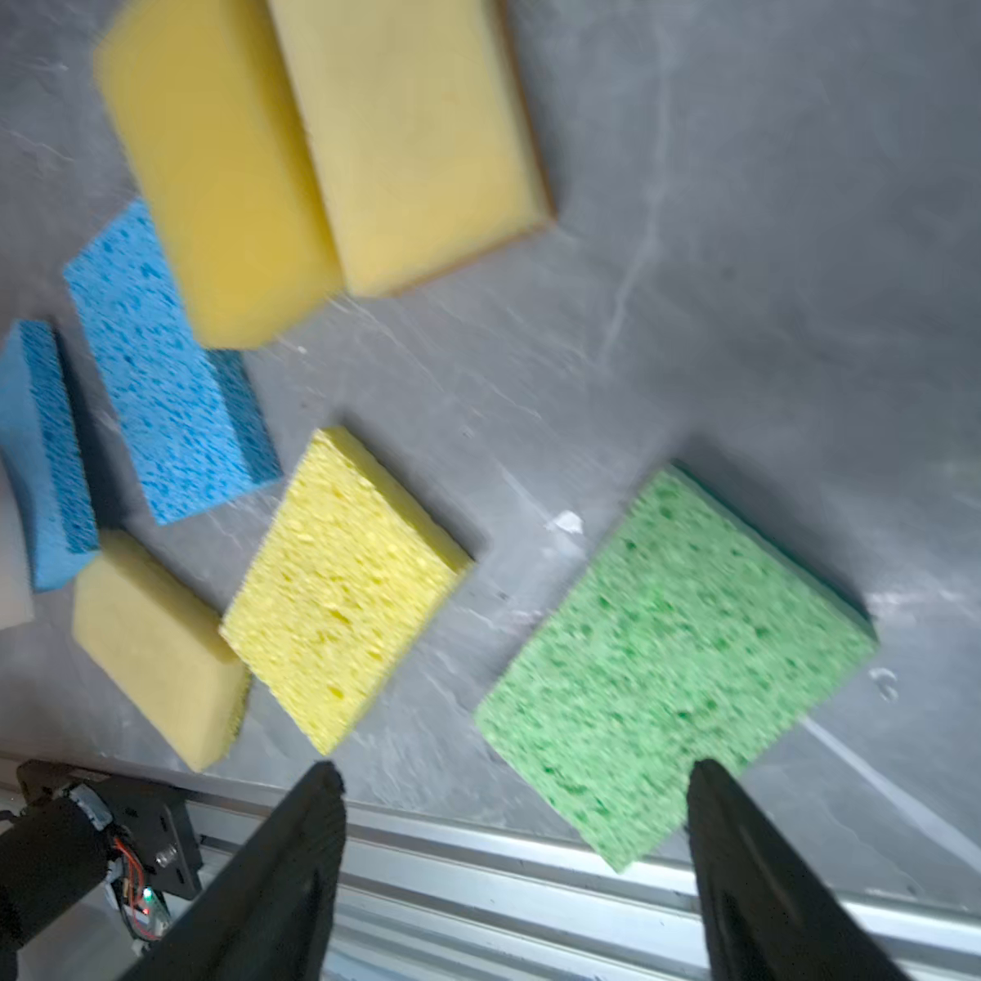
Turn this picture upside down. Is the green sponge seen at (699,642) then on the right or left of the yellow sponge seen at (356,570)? left
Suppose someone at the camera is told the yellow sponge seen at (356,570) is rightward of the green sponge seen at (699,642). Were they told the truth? no
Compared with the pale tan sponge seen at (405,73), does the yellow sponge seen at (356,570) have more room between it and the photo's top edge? yes
